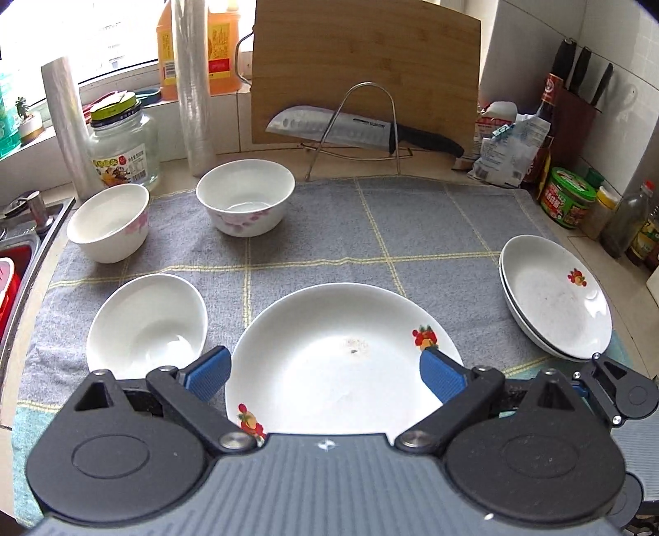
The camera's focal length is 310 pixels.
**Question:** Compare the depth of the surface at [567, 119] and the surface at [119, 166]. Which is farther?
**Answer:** The surface at [567, 119].

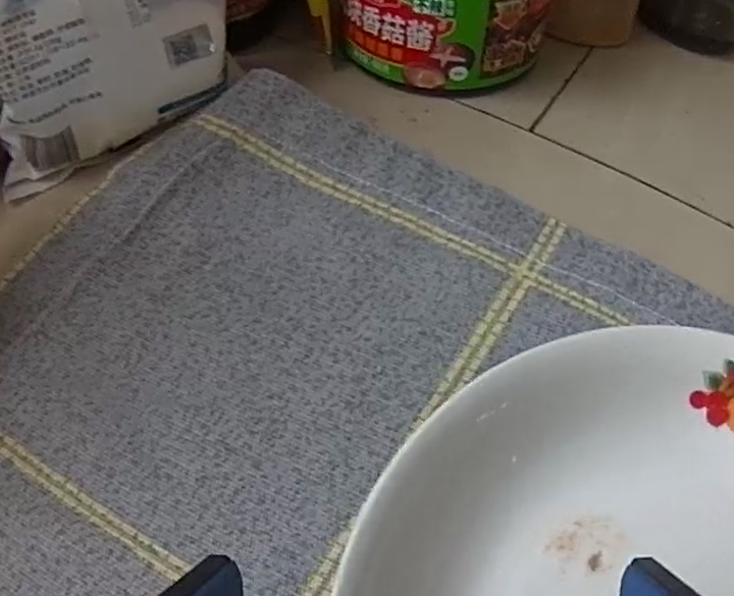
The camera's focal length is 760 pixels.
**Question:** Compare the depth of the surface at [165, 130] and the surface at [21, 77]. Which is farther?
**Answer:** The surface at [165, 130].

